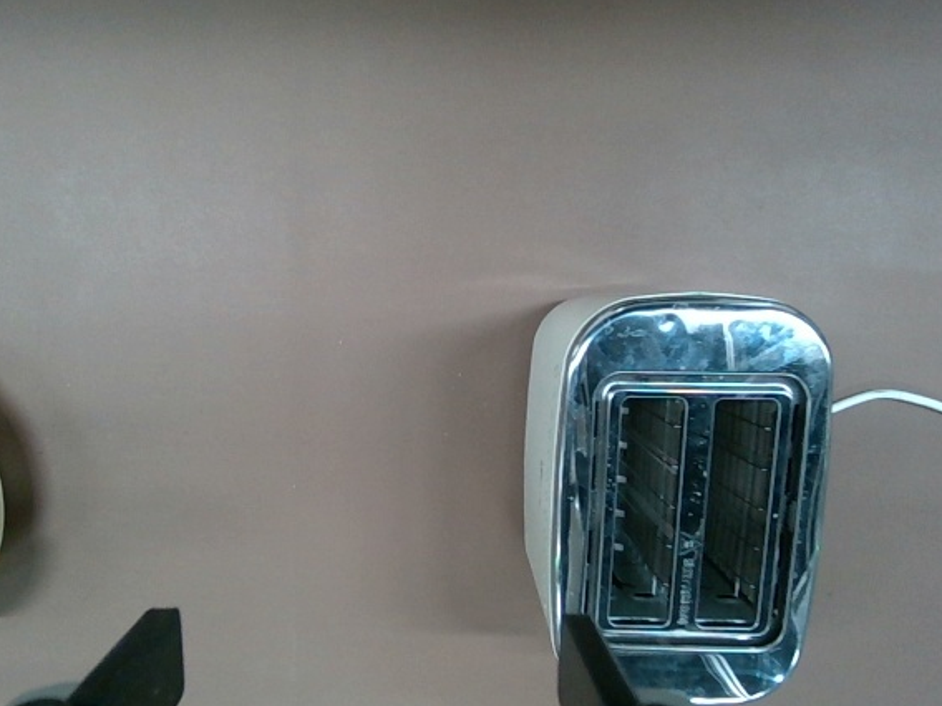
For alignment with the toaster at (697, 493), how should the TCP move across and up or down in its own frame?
Right 17.2 cm, down 2.0 cm.
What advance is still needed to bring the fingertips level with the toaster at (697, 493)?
19.9 cm.
